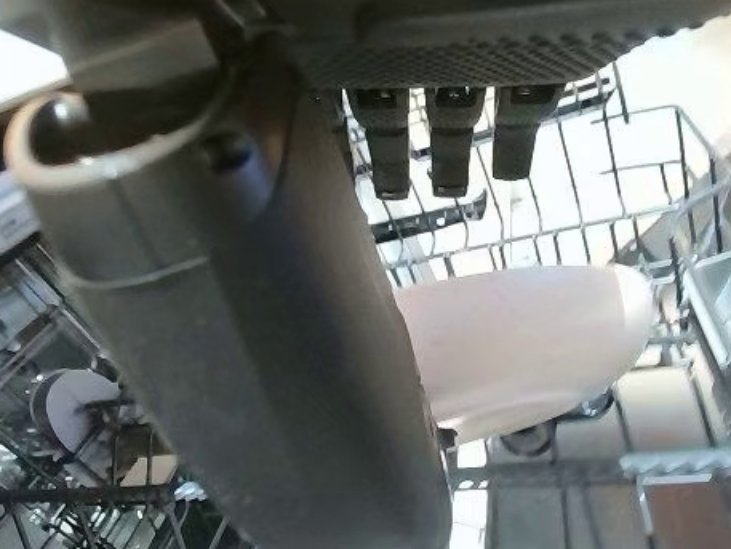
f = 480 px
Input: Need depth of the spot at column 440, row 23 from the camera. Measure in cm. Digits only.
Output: 6.1
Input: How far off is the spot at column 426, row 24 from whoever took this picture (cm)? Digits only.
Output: 6.1
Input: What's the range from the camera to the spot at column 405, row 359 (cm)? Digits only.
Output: 7.9
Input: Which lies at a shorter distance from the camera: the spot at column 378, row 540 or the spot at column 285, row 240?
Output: spot at column 285, row 240
